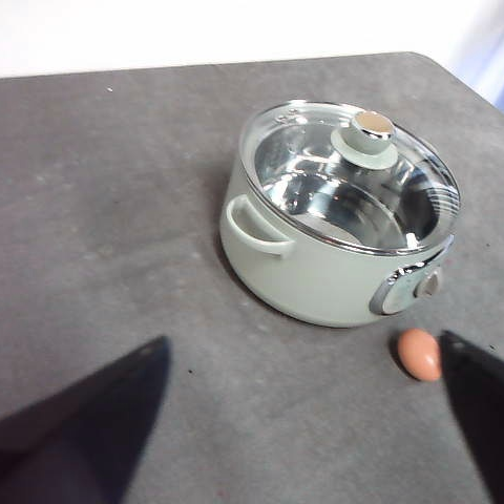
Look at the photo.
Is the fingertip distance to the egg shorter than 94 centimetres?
Yep
